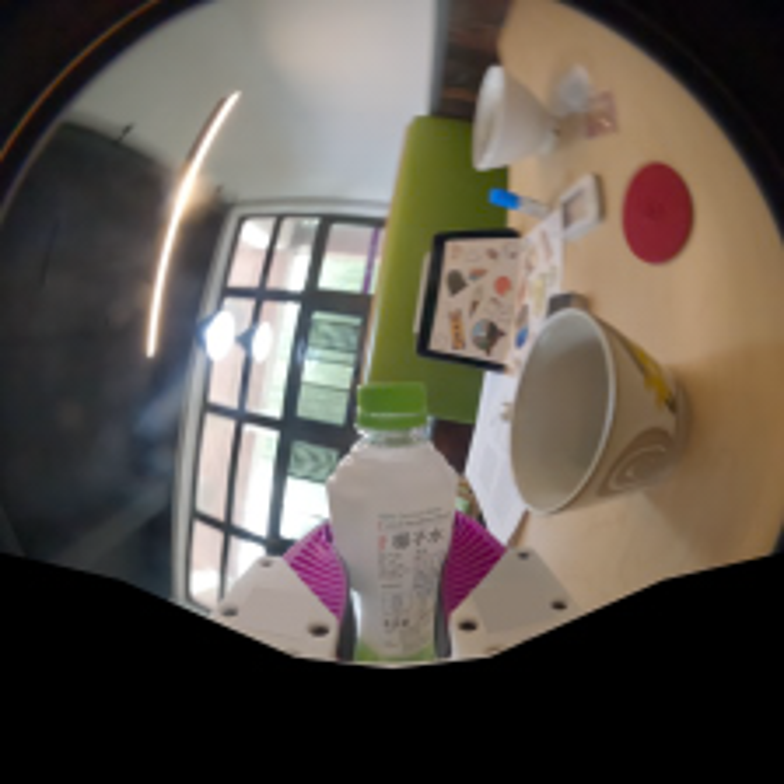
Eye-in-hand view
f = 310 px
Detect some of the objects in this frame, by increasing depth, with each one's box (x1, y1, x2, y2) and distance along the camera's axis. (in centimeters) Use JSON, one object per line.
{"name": "white paper cup", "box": [511, 308, 686, 514], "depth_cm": 16.6}
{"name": "white square frame", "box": [560, 175, 602, 242], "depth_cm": 20.0}
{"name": "blue marker", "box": [490, 189, 550, 217], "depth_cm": 32.5}
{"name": "sticker sheet", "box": [508, 210, 564, 371], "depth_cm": 34.9}
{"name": "sticker sheet", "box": [430, 238, 522, 364], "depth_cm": 49.2}
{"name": "green bench", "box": [364, 116, 508, 424], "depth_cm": 97.8}

